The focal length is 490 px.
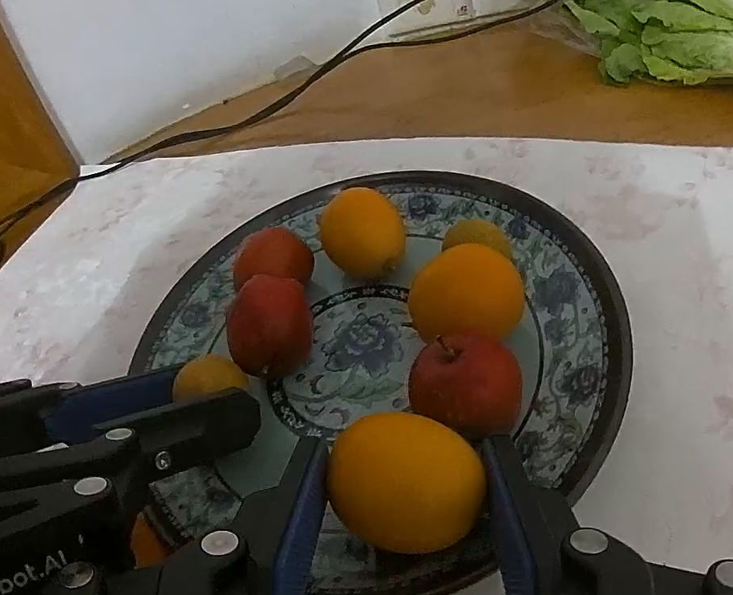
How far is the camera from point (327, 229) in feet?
0.60

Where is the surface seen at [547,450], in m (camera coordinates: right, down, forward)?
(0.049, 0.041, 0.123)

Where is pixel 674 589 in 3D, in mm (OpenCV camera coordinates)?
(52, 50, 61)

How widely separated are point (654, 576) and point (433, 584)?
0.05 m

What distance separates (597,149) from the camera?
0.23 m

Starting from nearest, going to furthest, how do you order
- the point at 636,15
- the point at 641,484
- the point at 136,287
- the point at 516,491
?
the point at 516,491
the point at 641,484
the point at 136,287
the point at 636,15

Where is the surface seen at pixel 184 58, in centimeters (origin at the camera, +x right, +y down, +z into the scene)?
(-17.3, -22.4, 40.3)

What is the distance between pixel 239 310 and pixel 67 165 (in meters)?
0.39

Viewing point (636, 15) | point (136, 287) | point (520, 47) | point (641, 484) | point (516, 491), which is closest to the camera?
point (516, 491)

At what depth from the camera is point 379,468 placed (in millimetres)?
103

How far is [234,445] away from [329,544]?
0.04 m

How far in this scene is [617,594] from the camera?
0.06 metres

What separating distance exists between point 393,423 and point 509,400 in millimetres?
33

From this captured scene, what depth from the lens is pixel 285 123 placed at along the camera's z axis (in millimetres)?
354

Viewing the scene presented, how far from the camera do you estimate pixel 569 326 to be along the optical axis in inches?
5.85

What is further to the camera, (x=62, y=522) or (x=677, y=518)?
(x=677, y=518)

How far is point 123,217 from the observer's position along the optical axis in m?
0.32

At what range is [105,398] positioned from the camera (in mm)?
140

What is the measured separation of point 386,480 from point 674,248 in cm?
14.8

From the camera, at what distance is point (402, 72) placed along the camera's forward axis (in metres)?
0.37

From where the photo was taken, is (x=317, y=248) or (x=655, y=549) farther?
(x=317, y=248)

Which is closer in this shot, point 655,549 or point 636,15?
point 655,549

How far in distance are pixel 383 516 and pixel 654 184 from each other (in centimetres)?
19.0
